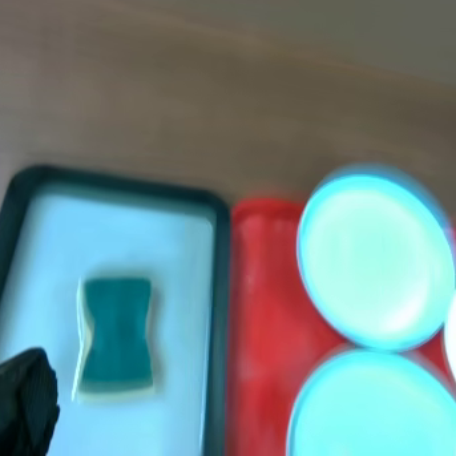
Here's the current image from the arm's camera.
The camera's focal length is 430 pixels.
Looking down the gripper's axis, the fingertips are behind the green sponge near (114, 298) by 21 cm.
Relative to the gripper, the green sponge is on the left.
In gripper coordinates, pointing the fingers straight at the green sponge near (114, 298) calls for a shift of 12 cm left and 13 cm down.
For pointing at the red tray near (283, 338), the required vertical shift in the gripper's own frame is down.
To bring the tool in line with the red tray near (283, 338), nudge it right.
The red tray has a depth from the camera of 40 cm.
